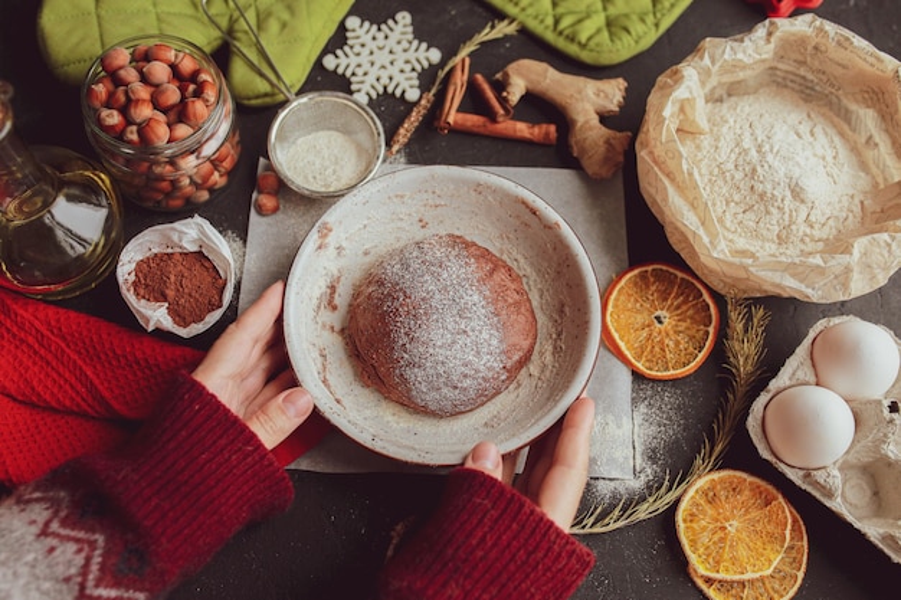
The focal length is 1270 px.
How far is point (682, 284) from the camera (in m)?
0.720
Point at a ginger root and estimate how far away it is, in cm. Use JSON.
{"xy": [574, 110], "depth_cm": 73.8}
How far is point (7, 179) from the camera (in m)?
0.662
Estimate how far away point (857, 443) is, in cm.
68.0
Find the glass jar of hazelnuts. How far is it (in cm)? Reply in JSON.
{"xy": [161, 121], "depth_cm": 67.7}
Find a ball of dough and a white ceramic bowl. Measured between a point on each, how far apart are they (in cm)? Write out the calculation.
Ball of dough: at (441, 325), depth ≈ 66.9 cm
White ceramic bowl: at (416, 220), depth ≈ 71.5 cm
Offset in the image plane ≈ 6.0 cm
Depth offset = 71.5 - 66.9 = 4.6 cm
Total distance = √(offset in the image plane² + depth offset²) = √(6.0² + 4.6²) = 7.6 cm
